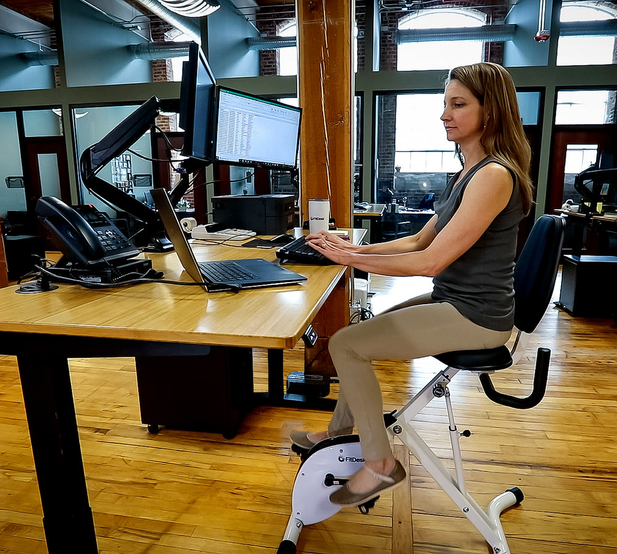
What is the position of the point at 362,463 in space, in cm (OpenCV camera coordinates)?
(15, 50, 129)

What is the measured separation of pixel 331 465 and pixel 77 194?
23.8ft

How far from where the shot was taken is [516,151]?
50.1 inches

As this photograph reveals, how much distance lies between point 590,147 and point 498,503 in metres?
6.71

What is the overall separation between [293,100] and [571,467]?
6.39m

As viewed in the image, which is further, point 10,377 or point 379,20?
point 379,20

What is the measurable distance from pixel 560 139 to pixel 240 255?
647cm

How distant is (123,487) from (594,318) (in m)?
3.74

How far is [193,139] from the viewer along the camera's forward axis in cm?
152

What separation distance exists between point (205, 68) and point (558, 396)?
2288mm

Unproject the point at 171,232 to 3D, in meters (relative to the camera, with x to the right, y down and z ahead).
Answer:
(-0.35, -0.12, 1.24)

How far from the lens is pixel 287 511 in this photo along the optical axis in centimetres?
162

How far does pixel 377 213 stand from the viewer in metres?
4.38

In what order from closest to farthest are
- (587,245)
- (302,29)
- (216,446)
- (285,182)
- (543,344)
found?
(216,446) → (302,29) → (543,344) → (587,245) → (285,182)

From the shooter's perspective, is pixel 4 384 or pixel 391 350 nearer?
pixel 391 350

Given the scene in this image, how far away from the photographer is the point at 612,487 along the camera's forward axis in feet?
5.74

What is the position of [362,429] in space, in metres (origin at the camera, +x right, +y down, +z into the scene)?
(0.14, 0.39, 1.22)

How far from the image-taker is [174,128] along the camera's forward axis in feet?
27.5

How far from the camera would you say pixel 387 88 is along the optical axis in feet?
21.3

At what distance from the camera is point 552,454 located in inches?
77.2

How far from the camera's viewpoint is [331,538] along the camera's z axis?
1.51m

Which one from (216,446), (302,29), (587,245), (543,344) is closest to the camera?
(216,446)

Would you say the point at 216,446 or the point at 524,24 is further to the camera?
the point at 524,24
